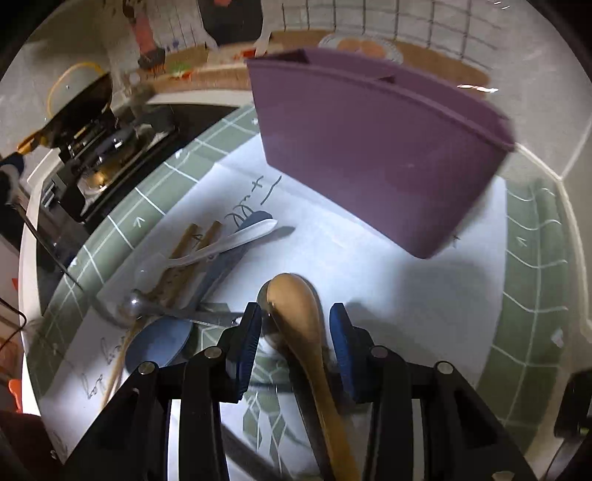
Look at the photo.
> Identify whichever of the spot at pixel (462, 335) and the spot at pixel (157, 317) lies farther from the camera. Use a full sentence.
Of the spot at pixel (462, 335) and the spot at pixel (157, 317), the more distant from the viewpoint is the spot at pixel (157, 317).
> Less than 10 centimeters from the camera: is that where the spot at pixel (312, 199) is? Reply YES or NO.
NO
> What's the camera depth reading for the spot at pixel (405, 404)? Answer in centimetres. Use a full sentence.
Seen from the camera, the spot at pixel (405, 404) lies at a depth of 5.0 centimeters.
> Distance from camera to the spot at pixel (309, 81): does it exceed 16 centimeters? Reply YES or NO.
NO
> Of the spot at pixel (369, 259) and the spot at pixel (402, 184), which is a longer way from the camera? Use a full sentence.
For the spot at pixel (369, 259) versus the spot at pixel (402, 184), the deeper object is the spot at pixel (369, 259).
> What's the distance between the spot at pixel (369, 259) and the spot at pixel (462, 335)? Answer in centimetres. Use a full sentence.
The distance separating the spot at pixel (369, 259) and the spot at pixel (462, 335) is roughly 9.0 centimeters.
